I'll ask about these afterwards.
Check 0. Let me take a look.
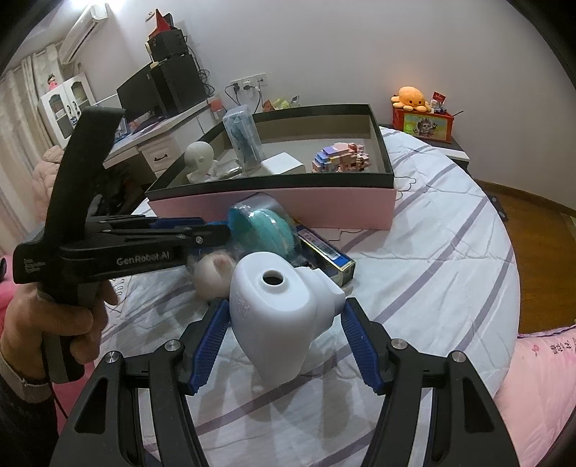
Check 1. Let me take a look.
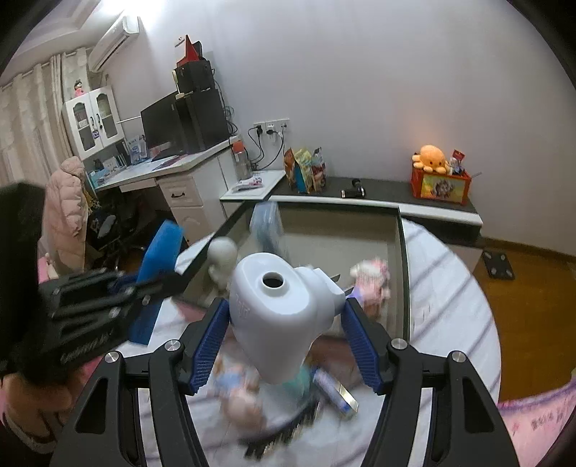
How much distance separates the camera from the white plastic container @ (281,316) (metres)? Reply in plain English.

The camera is separated from the white plastic container @ (281,316) by 0.075 metres.

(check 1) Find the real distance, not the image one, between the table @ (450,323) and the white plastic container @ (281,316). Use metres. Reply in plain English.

Measured point to point, the table @ (450,323) and the white plastic container @ (281,316) are 0.249 metres apart.

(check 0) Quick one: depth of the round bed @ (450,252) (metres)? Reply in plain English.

The round bed @ (450,252) has a depth from the camera of 0.154 metres.

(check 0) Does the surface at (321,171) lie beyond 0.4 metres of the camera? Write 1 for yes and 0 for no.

0

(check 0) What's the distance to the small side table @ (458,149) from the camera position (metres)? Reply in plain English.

The distance between the camera and the small side table @ (458,149) comes out to 0.785 metres.

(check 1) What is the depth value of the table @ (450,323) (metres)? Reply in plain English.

From the lens, the table @ (450,323) is about 0.201 metres away.

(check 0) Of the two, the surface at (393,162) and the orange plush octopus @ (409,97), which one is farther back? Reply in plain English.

Comparing the surface at (393,162) with the orange plush octopus @ (409,97), the object at greater depth is the orange plush octopus @ (409,97).

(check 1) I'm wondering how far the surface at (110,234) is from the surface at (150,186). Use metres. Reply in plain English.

The distance from the surface at (150,186) to the surface at (110,234) is 0.728 metres.

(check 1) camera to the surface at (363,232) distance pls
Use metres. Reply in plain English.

The distance between the camera and the surface at (363,232) comes out to 0.354 metres.

